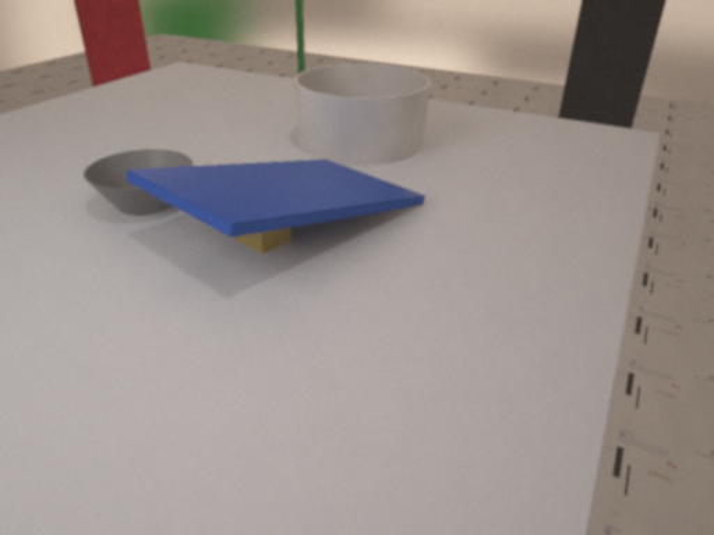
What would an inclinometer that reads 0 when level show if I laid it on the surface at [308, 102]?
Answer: Around 89 deg.
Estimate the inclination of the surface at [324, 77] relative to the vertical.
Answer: Around 1 deg.
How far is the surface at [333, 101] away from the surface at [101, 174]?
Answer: Around 10.4 inches.
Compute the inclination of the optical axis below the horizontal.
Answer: Around 32 deg.
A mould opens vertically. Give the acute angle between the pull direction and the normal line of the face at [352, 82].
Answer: Around 89 deg.
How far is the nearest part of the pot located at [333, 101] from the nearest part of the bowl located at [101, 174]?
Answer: Around 6.3 inches.
